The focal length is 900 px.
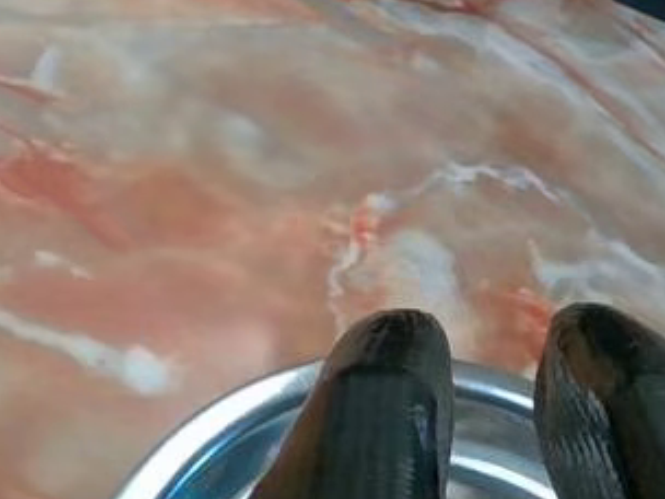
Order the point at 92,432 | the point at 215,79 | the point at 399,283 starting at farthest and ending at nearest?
the point at 215,79 → the point at 399,283 → the point at 92,432

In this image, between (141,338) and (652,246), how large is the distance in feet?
0.871

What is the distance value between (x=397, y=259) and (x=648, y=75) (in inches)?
14.01

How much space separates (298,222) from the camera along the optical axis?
330 mm

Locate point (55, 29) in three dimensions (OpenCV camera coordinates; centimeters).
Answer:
(-10.8, -8.7, 36.8)

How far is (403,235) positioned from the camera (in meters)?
0.348

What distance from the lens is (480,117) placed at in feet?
1.484

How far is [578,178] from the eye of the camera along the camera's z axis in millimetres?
444

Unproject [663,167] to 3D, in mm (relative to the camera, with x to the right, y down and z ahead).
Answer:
(192, -47, 499)

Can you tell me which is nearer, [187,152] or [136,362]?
[136,362]

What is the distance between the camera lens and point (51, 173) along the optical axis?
0.990 feet

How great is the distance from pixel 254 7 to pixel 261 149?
0.121 meters

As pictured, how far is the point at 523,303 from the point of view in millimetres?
342

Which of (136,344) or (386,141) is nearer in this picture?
(136,344)

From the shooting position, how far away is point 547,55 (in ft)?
1.817

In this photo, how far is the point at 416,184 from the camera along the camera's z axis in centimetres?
37.9

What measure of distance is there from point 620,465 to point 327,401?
1.10 inches

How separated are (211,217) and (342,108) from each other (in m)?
0.115

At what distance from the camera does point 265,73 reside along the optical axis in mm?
404

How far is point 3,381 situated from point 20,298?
1.19 inches

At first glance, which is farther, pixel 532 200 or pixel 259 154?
pixel 532 200

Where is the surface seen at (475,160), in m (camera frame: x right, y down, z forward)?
(0.068, -0.041, 0.415)

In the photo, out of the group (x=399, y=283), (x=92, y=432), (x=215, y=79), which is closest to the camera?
(x=92, y=432)
